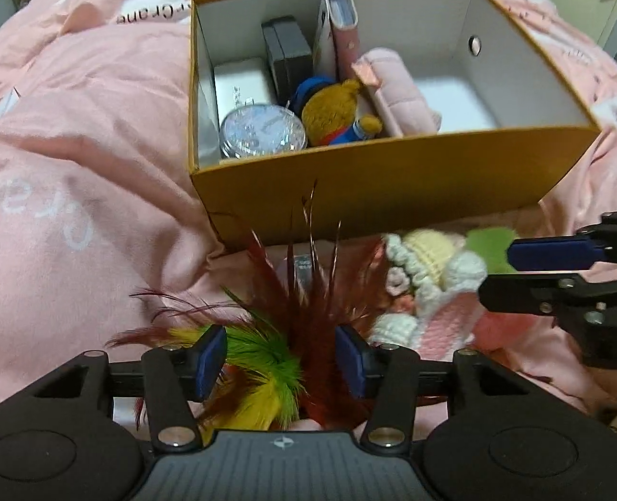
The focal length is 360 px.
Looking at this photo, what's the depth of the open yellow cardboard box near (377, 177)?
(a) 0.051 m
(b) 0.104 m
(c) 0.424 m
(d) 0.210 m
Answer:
d
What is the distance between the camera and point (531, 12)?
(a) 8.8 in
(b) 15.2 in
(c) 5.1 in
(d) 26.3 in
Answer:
d
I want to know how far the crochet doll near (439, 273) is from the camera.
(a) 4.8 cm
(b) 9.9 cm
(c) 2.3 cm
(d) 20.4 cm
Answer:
d
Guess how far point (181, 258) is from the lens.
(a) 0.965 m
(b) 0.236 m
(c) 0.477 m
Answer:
b
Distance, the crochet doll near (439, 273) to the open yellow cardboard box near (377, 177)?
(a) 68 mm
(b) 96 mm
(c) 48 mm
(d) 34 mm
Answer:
a
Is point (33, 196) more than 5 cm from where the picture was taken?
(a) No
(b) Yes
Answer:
b
